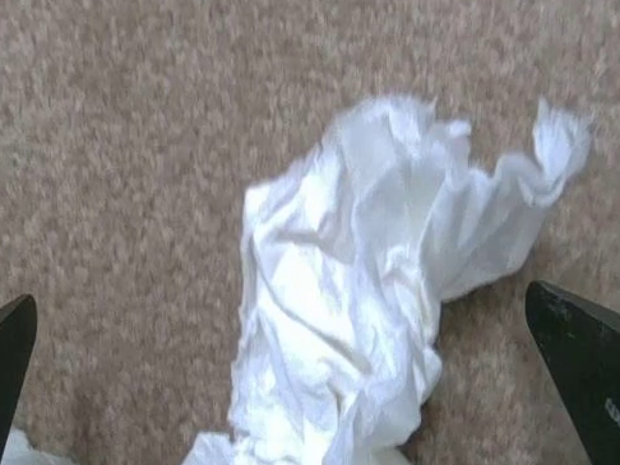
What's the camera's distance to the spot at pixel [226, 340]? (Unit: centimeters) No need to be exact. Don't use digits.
fifteen centimetres
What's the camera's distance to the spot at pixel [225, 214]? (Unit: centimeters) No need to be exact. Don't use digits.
sixteen centimetres
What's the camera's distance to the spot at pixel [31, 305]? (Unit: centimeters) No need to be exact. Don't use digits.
twelve centimetres
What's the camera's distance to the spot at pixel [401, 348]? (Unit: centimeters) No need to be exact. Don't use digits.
thirteen centimetres
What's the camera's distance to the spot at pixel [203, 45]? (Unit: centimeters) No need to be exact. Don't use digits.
seventeen centimetres
